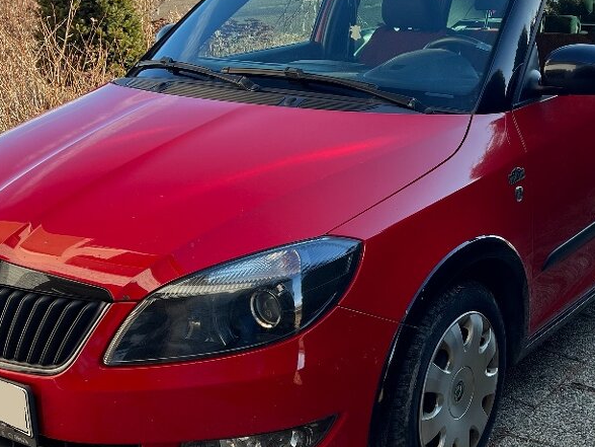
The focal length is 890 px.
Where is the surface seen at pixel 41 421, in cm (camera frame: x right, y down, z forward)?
(-63, 49, 230)

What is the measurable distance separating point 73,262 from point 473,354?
4.17ft

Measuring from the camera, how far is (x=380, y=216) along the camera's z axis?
242 centimetres

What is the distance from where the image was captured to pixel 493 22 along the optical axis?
10.4 ft

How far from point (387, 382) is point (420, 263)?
0.35 meters

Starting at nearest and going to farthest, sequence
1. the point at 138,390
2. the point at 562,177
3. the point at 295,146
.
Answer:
1. the point at 138,390
2. the point at 295,146
3. the point at 562,177

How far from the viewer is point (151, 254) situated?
2244mm

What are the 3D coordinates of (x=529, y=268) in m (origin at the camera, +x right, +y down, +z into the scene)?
(0.81, 0.16, 3.05)

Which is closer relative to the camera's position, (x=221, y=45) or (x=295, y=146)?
(x=295, y=146)

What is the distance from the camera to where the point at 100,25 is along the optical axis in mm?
9876

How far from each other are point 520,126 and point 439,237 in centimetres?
67

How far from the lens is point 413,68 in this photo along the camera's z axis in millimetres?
3142

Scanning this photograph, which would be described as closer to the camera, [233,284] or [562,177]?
[233,284]

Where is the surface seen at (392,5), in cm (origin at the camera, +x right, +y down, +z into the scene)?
(38, -88, 356)

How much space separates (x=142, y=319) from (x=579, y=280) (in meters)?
2.00

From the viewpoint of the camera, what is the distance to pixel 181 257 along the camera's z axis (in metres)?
2.23

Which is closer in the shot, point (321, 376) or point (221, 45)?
point (321, 376)

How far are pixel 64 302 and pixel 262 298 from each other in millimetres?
496

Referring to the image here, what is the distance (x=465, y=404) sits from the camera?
283 centimetres

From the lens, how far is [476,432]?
2911 mm

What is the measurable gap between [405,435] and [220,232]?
806 millimetres

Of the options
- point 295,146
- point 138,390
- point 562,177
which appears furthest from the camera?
point 562,177

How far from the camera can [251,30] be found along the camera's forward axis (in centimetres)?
392
